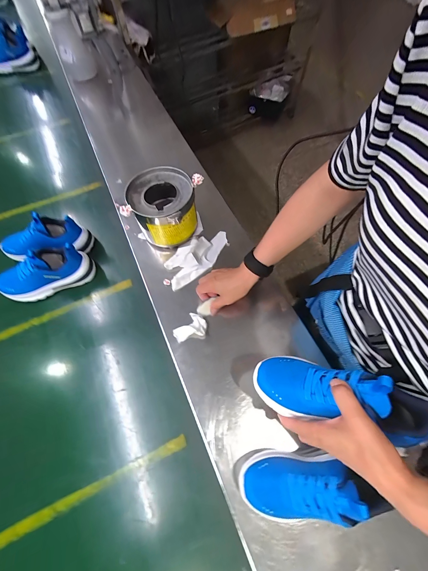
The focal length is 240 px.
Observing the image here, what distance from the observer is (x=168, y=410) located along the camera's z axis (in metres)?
0.44

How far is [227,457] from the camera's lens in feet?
1.28

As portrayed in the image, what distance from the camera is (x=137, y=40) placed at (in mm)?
1112

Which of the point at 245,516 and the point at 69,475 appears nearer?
the point at 245,516

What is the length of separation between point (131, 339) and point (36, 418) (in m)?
0.21

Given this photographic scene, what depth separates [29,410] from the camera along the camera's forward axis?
1.472 feet

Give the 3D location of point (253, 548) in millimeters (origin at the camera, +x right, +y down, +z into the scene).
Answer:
(58, 386, 346)

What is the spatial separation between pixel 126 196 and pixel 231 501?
0.57 metres

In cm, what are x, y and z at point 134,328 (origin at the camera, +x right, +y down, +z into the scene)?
(-17.4, 9.4, 51.8)

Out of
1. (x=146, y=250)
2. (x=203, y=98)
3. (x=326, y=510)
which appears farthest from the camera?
(x=203, y=98)

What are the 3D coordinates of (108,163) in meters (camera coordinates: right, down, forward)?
(-0.503, -0.582, 1.129)

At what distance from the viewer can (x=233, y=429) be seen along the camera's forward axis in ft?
1.34

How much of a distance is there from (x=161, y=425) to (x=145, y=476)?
0.08m

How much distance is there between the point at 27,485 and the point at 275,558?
1.349 ft

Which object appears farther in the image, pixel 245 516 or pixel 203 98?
pixel 203 98

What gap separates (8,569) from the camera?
36.2 centimetres

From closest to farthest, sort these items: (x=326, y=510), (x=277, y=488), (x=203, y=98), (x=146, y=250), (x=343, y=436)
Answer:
(x=343, y=436) < (x=326, y=510) < (x=277, y=488) < (x=146, y=250) < (x=203, y=98)

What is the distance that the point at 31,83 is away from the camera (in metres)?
0.96

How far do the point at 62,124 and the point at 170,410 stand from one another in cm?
94.5

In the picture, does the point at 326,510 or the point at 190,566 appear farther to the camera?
the point at 190,566

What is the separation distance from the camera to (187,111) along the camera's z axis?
4.732 feet

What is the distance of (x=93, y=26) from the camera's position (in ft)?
2.71

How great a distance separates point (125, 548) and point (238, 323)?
40.6cm
